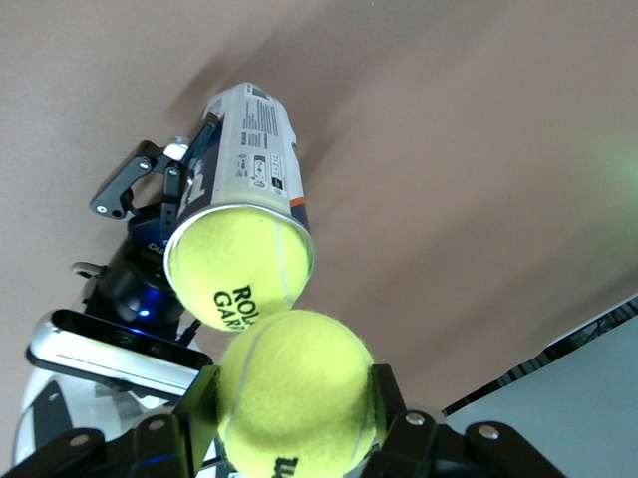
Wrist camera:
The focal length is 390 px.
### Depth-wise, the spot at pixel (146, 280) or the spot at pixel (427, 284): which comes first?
spot at pixel (146, 280)

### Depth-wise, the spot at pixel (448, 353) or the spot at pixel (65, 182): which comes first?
spot at pixel (65, 182)

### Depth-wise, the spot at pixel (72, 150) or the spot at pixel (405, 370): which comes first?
spot at pixel (72, 150)

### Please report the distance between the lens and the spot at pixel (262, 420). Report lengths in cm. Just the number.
12.6

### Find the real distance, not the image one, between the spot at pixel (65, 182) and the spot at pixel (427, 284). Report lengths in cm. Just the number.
45.0

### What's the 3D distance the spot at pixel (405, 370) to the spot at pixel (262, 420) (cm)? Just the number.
60.9

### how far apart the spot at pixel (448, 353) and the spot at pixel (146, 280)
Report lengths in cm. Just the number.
54.4

